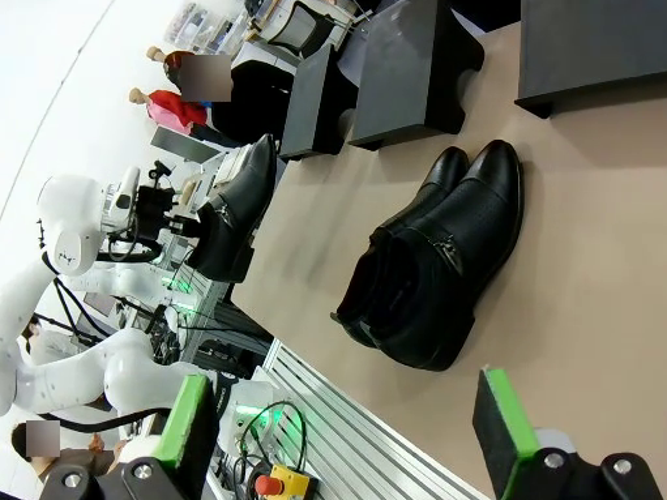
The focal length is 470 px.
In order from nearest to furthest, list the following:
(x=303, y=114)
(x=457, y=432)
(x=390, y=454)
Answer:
(x=457, y=432) < (x=390, y=454) < (x=303, y=114)

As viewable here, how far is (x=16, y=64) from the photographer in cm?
407.6

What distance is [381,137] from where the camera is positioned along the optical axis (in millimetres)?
728

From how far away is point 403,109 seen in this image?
2.169ft

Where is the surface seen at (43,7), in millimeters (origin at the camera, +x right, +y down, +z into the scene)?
(-3223, -2717, 4076)

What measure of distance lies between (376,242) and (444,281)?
0.104 meters

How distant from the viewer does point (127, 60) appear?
15.396 feet

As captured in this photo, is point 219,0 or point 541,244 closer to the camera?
point 541,244

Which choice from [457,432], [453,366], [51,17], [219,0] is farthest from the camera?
[219,0]

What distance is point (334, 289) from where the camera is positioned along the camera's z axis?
77.2 centimetres

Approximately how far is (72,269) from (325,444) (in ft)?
1.864

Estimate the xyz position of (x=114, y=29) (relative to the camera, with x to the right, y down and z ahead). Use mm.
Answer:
(-2466, -2493, 4537)

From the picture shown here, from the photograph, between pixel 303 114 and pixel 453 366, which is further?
pixel 303 114

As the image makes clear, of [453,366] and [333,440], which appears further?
[333,440]

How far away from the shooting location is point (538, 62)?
437 mm

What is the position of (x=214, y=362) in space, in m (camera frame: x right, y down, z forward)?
(-0.596, 0.563, 2.278)

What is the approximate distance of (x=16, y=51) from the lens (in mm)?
4043

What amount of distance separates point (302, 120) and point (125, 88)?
181.44 inches

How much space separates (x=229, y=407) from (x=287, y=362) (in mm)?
183

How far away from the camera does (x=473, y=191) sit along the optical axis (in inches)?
19.28

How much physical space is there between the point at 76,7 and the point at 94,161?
1.816 m

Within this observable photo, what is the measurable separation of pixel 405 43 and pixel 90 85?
5.006 metres

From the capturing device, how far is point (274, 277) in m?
1.024
